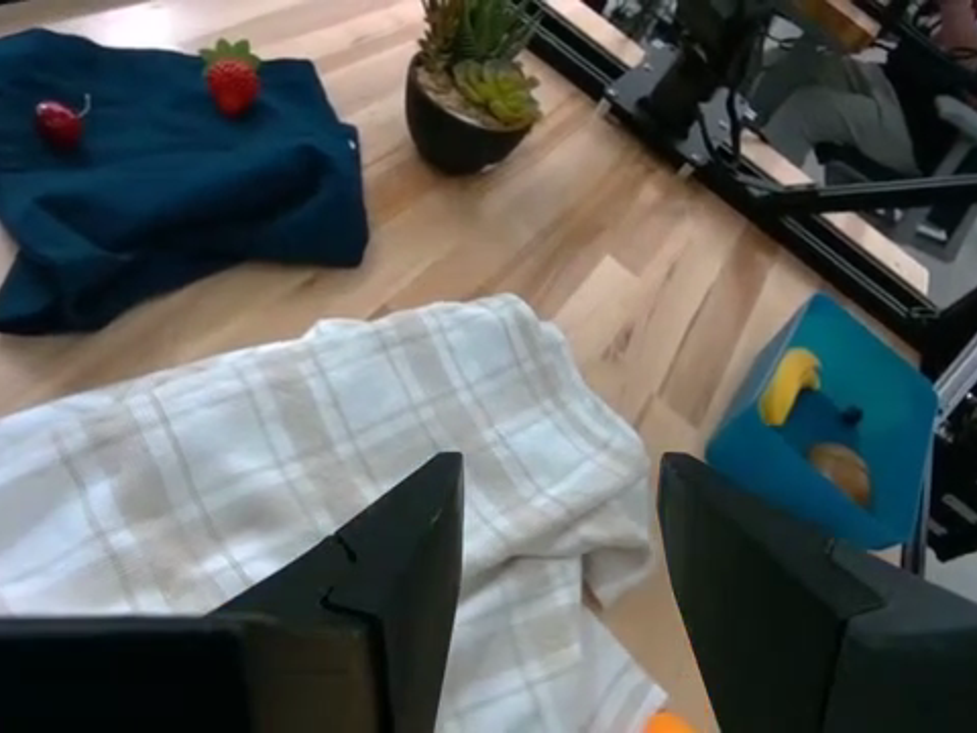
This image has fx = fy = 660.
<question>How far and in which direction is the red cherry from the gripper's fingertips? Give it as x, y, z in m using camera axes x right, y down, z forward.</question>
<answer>-0.268, -0.161, 0.260</answer>
